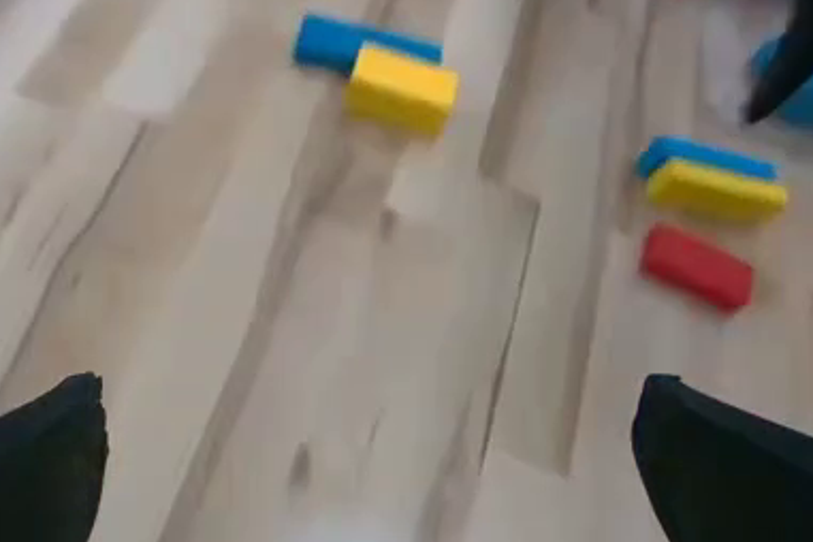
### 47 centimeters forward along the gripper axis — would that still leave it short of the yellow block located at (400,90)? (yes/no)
No.

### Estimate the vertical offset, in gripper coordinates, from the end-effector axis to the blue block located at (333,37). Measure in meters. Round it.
The up/down move of the end effector in its own frame that lines it up with the blue block located at (333,37) is 0.05 meters up.

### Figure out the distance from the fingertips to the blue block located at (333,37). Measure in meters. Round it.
It measures 0.36 meters.

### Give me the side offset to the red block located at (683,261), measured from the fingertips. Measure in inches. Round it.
For the red block located at (683,261): 8 inches right.

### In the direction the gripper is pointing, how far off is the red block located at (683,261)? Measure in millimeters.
About 280 millimeters, forward only.

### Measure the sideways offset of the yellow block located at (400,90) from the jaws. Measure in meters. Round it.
Estimate: 0.04 meters right.

